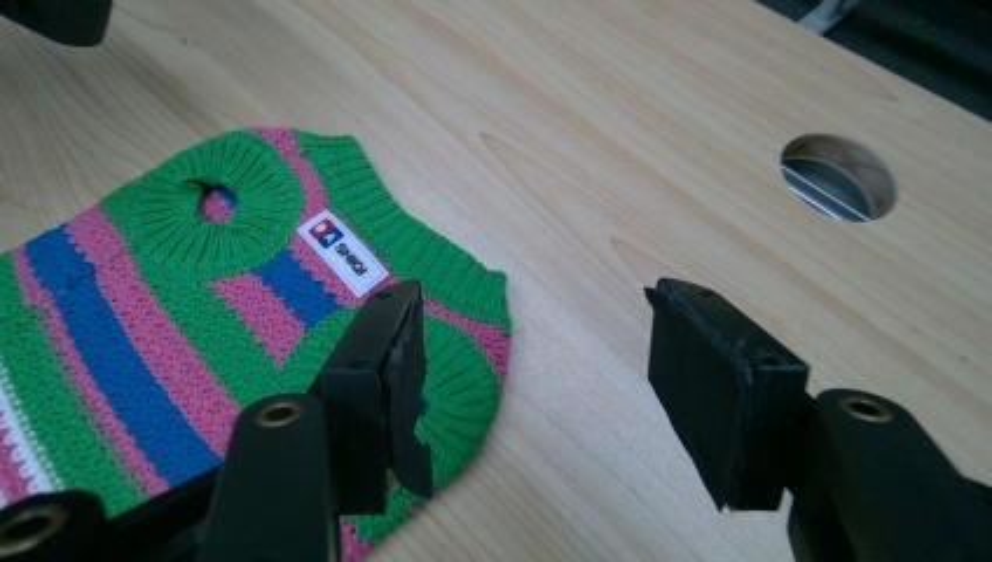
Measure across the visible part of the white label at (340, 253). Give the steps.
True span ≈ 1.4 cm
Endpoints: (328, 265), (357, 238)
Span in the image = √((357 - 328)² + (265 - 238)²) = 40 px
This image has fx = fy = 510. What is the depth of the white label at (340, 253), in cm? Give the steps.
Distance = focal length · true span / span in the image = 510 · 1.4 / 40 = 17.9 cm
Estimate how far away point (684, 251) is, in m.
0.20
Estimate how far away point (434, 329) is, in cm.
16.9
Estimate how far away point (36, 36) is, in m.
0.25
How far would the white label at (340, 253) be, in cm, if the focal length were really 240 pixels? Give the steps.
Distance = focal length · true span / span in the image = 240 · 1.4 / 40 = 8.4 cm
